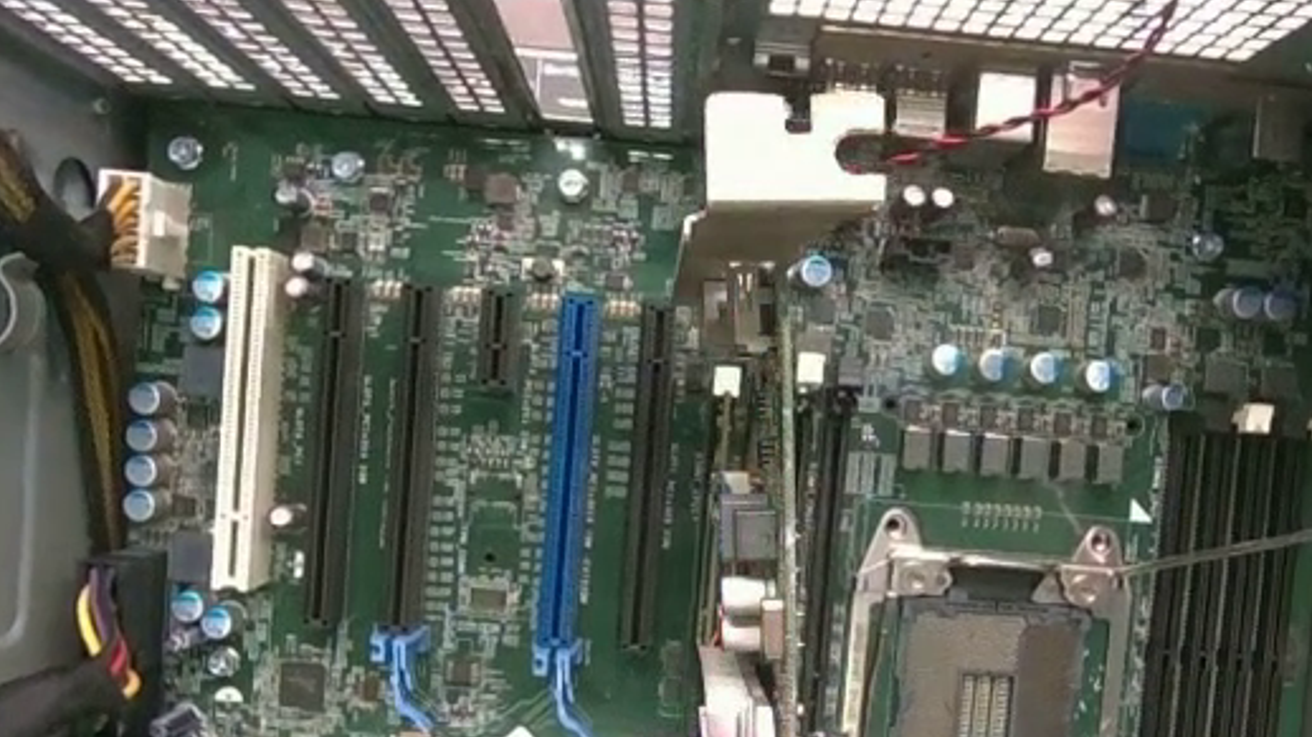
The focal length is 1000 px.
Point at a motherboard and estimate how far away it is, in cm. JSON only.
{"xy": [474, 492], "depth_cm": 26.3}
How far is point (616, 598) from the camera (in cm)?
26.4
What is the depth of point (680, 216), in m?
0.26
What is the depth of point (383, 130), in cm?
25.9
